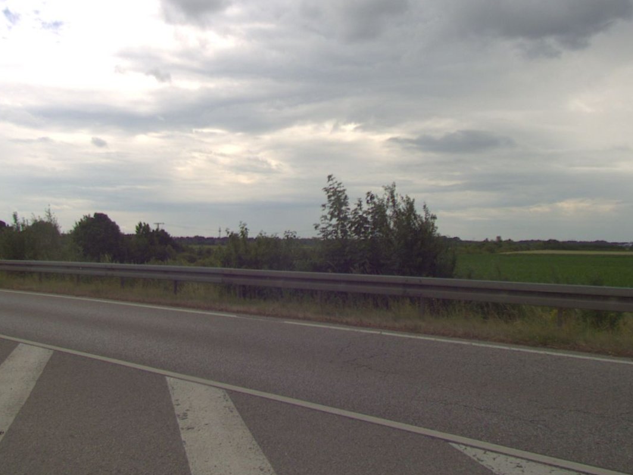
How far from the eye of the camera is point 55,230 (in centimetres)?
2300

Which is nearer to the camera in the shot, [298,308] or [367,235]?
[298,308]

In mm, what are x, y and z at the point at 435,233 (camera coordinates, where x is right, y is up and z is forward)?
(2578, 76, 13563)

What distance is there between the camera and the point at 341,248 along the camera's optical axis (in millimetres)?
13338

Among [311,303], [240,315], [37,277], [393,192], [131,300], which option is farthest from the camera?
[37,277]

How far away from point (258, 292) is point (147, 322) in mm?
3806

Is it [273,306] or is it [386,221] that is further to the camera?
[386,221]

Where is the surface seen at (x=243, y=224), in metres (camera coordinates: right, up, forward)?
(-1.64, 0.28, 13.40)

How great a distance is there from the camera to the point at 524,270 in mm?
78740

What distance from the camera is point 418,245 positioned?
1331cm

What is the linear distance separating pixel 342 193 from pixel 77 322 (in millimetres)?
6553

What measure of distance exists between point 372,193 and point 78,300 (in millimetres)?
6981

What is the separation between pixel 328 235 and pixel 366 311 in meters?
3.65

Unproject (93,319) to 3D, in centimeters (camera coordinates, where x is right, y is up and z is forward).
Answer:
(-388, -140, 997)

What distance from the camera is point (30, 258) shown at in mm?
19852

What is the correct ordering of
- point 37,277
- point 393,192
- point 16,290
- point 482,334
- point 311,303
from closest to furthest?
point 482,334 < point 311,303 < point 393,192 < point 16,290 < point 37,277

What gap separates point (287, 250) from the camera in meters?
13.5

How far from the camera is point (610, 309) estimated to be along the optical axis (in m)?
8.14

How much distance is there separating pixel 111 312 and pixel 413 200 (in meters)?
7.25

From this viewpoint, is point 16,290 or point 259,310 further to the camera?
point 16,290

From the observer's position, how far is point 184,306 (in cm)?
1174

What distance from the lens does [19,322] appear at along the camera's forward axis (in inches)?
378

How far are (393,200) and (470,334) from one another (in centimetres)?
602
